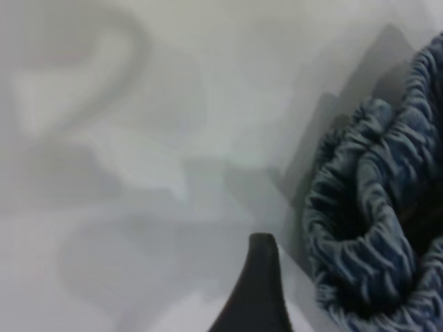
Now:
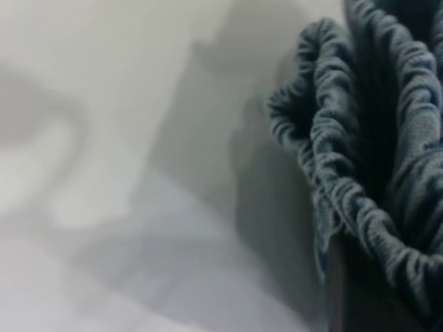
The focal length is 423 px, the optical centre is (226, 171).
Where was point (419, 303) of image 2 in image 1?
on the gripper
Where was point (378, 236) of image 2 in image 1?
moved
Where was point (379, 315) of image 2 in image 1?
on the gripper
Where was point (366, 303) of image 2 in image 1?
on the gripper
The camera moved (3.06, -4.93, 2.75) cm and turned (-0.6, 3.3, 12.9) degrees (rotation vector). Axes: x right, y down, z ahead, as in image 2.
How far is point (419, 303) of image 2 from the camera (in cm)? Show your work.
Same point in image 1: it moves with the camera, so can't triangulate
Estimated depth ~ 9.6 cm
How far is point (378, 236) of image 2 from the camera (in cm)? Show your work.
Same point in image 1: it moved, so can't triangulate
Estimated depth ~ 9.8 cm
